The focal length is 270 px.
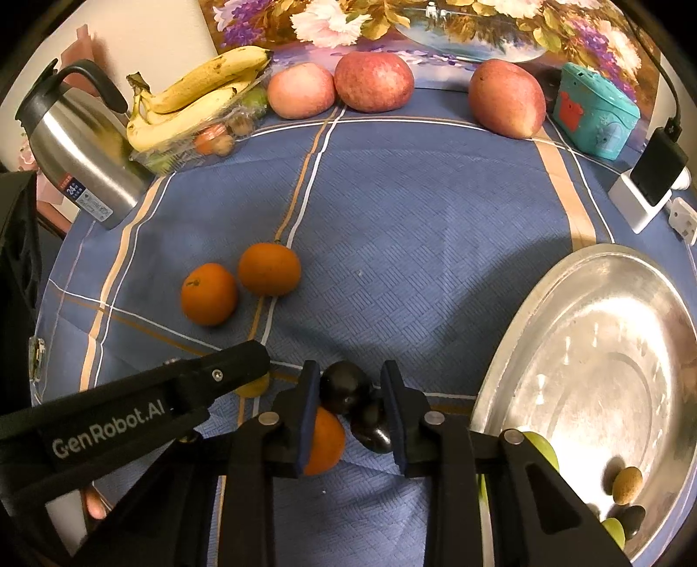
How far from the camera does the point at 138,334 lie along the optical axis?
17.7cm

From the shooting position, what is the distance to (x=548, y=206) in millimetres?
143

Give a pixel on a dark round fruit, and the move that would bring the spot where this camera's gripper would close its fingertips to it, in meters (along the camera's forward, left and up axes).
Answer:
[342, 391], offset (-0.013, 0.003, -0.005)

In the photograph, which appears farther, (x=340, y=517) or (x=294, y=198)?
(x=294, y=198)

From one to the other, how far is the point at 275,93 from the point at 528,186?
0.812 feet

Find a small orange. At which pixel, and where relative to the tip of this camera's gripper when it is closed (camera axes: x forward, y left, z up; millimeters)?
(325, 445), offset (-25, 11, -28)

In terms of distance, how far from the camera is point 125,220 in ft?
0.830

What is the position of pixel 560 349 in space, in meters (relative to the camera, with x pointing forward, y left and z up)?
(0.115, -0.122, -0.029)

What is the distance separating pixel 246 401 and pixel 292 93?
0.882 feet

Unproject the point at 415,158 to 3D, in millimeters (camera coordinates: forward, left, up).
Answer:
(181, -52, 109)

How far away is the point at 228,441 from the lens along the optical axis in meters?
0.070

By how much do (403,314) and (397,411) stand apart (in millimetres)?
66

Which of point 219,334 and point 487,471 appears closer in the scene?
point 487,471

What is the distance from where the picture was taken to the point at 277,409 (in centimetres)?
8.5

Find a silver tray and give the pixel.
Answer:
(610, 349)

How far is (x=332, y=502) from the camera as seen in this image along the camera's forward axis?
4.44 inches

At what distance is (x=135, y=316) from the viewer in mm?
185

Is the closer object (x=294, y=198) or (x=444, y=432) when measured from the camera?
(x=444, y=432)

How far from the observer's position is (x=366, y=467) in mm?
117

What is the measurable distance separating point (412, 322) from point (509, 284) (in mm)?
63
